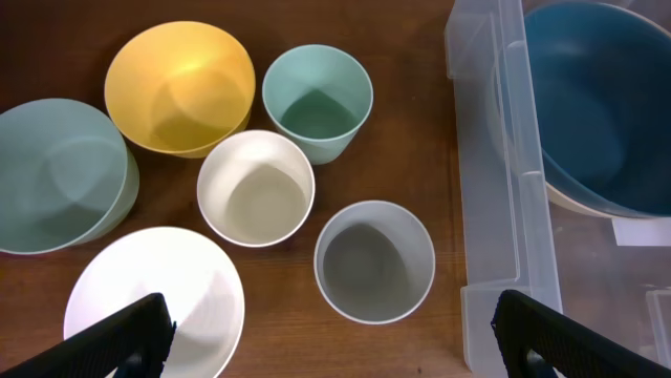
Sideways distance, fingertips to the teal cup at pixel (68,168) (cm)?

23.5 centimetres left.

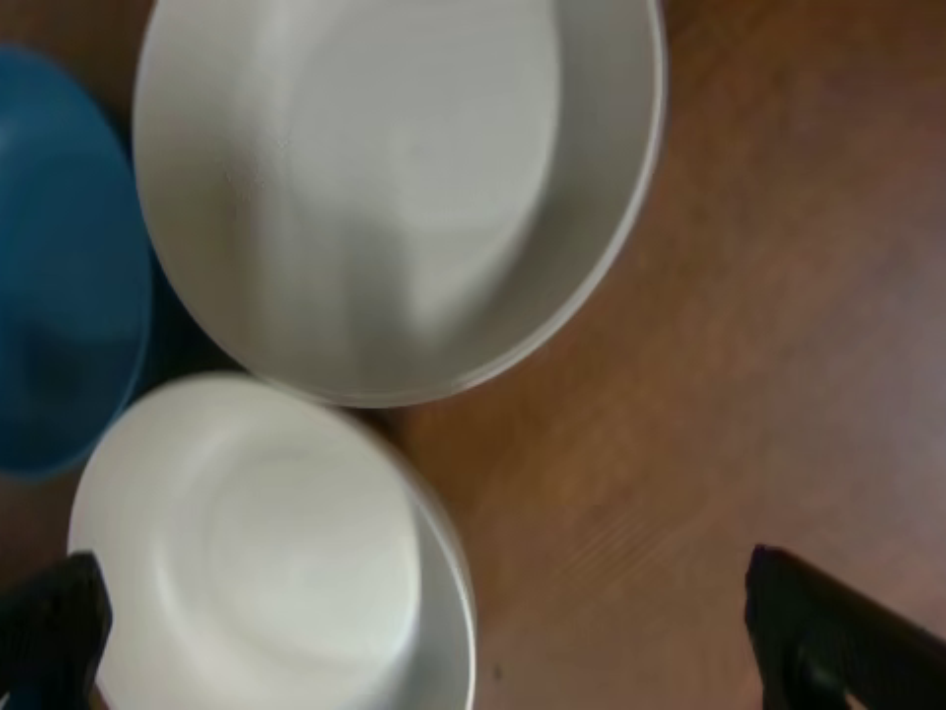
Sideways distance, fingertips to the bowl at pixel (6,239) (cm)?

23.0 centimetres left.

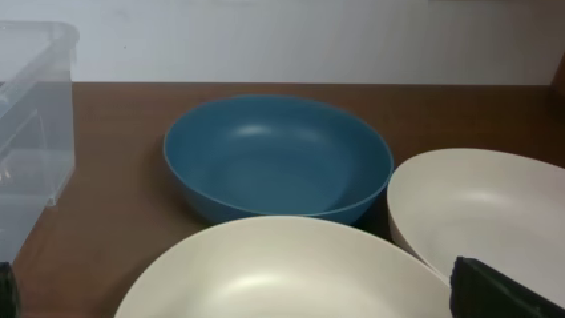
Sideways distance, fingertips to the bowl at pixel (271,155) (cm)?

4.7 centimetres right.

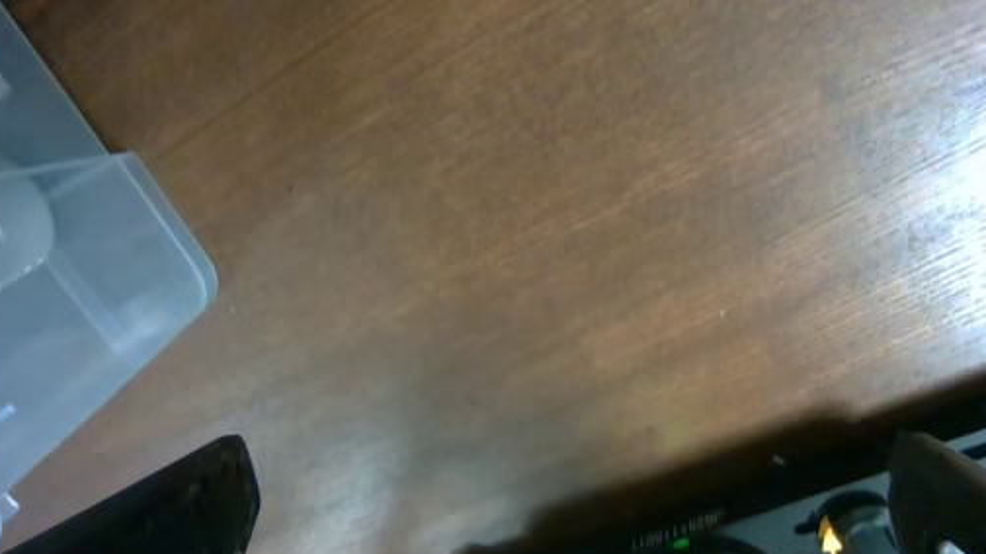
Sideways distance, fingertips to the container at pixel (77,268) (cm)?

22.4 centimetres left.

